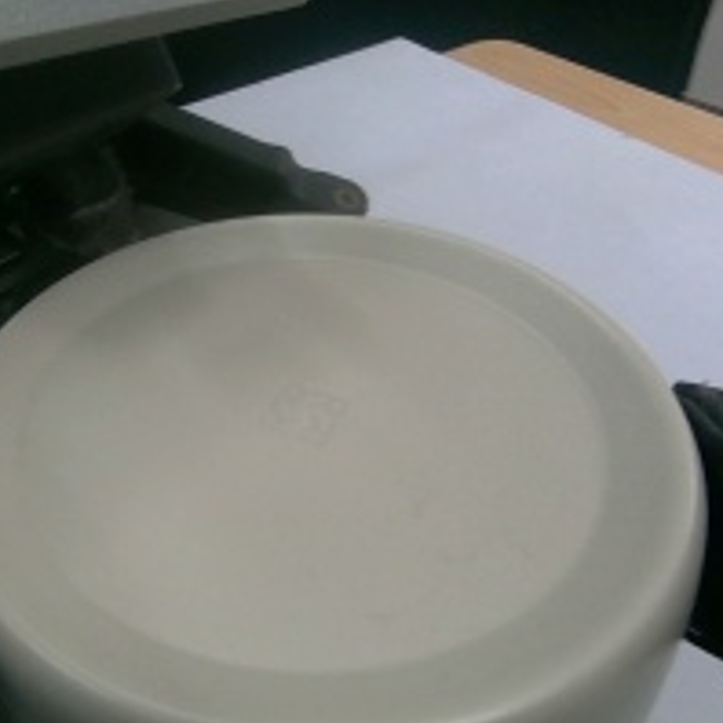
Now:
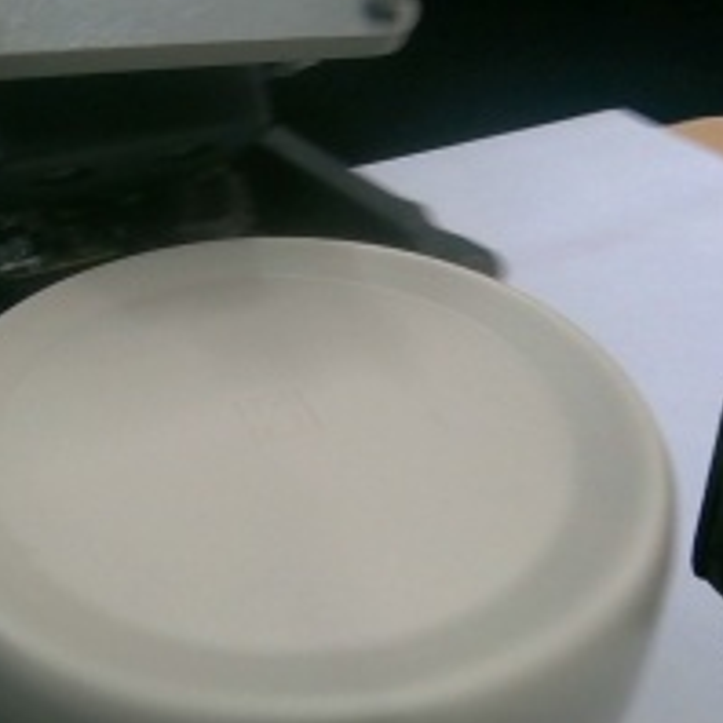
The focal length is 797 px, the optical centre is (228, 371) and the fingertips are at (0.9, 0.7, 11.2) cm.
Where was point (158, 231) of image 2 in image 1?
[57, 223]
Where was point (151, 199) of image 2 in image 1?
[31, 187]
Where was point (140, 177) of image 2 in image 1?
[29, 167]
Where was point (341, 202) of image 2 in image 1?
[214, 158]
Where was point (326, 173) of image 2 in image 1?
[200, 133]
